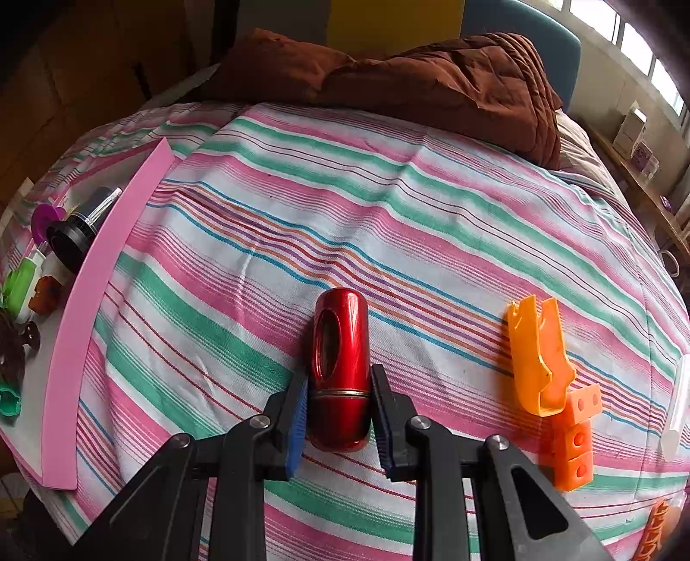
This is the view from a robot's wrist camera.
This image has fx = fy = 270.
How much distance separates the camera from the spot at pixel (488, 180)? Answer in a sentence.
In this image, the depth of the spot at pixel (488, 180) is roughly 7.8 inches.
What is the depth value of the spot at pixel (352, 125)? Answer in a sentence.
The spot at pixel (352, 125) has a depth from the camera of 9.0 inches.
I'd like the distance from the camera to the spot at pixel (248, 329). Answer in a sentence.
The spot at pixel (248, 329) has a depth from the camera of 5.1 inches.
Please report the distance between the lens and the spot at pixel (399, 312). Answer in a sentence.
The estimated depth of the spot at pixel (399, 312) from the camera is 5.5 inches.
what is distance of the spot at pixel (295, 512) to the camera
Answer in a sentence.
The distance from the camera to the spot at pixel (295, 512) is 3.5 inches.
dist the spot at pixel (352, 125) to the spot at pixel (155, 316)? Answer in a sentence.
The spot at pixel (352, 125) and the spot at pixel (155, 316) sit about 9.7 inches from each other.
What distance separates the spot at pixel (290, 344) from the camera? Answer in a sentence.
The distance from the camera to the spot at pixel (290, 344) is 5.0 inches.
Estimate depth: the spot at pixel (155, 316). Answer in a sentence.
The distance from the camera to the spot at pixel (155, 316) is 4.9 inches.
